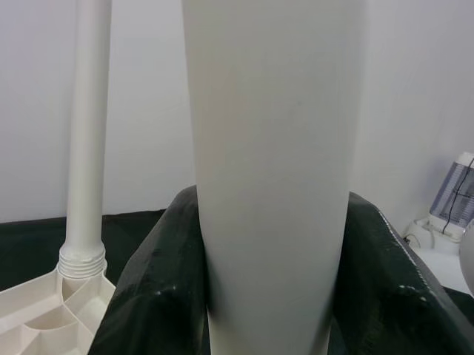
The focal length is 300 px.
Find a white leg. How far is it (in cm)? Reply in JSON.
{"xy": [274, 64], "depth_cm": 5.3}
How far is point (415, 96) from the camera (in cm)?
81.5
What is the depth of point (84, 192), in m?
0.348
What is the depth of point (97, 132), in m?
0.333
